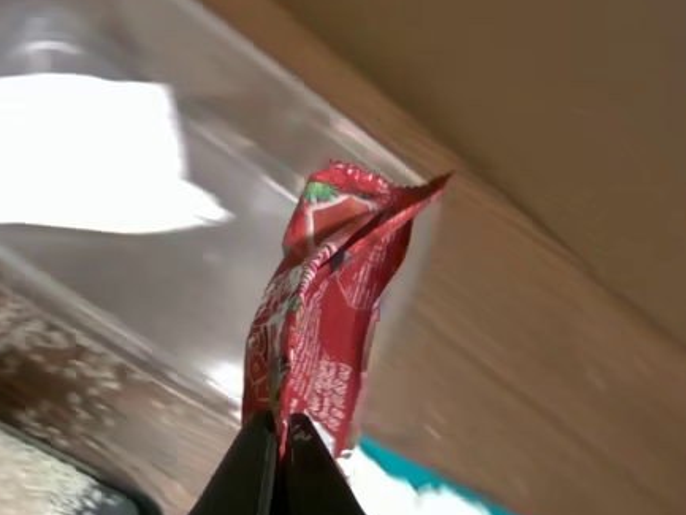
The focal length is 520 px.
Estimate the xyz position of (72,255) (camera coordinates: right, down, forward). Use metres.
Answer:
(-0.183, -0.001, 0.327)

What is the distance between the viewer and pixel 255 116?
1.214ft

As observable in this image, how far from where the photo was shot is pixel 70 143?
1.111 ft

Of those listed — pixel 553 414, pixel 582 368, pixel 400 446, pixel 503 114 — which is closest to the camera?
pixel 400 446

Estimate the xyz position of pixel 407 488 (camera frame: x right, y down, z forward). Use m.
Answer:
(0.047, 0.173, 0.395)

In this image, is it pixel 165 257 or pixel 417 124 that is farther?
pixel 417 124

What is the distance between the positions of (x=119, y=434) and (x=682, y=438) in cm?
55.0

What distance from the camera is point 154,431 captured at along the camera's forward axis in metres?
0.328

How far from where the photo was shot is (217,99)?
0.372 meters

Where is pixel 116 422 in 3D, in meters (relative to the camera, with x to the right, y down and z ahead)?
(-0.147, 0.107, 0.318)

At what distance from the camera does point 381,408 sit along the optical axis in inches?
16.23

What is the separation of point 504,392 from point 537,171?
200 millimetres

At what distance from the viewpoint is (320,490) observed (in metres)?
0.064

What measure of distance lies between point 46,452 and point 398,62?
0.406 m

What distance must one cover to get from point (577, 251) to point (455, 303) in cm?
16.0

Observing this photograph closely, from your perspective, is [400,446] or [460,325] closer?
[400,446]

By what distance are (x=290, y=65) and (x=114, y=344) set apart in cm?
28.6

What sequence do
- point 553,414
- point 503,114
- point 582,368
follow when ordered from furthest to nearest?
point 582,368, point 553,414, point 503,114

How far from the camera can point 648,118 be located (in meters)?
0.400

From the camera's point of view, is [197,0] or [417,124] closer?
[197,0]

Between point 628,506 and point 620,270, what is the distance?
8.66 inches

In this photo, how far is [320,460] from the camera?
0.237 ft

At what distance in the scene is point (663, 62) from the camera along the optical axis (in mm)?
364
